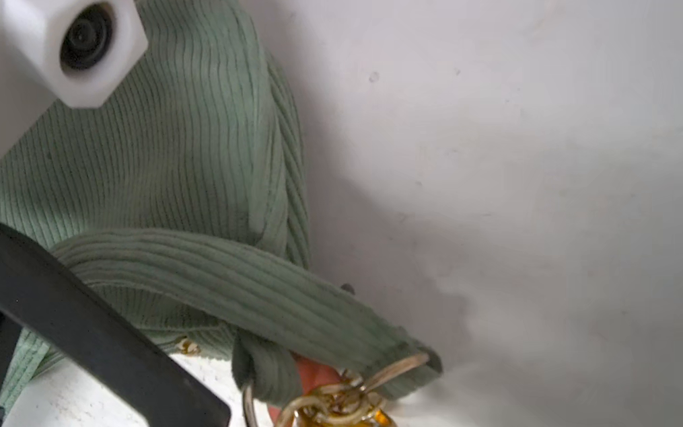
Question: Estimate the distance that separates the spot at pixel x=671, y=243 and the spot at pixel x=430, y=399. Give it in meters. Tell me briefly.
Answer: I'd say 0.083 m.

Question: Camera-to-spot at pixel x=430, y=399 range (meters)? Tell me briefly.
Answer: Its depth is about 0.158 m.

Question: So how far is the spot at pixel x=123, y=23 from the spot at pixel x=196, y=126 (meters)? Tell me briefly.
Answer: It comes to 0.050 m.

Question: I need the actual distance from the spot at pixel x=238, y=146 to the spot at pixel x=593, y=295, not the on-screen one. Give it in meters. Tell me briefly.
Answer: Close to 0.121 m.

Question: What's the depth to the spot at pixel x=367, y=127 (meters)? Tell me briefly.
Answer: Close to 0.178 m.

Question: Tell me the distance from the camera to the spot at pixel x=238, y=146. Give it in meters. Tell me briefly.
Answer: Roughly 0.157 m.

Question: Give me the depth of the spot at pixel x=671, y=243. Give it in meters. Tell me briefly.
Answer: About 0.151 m from the camera.

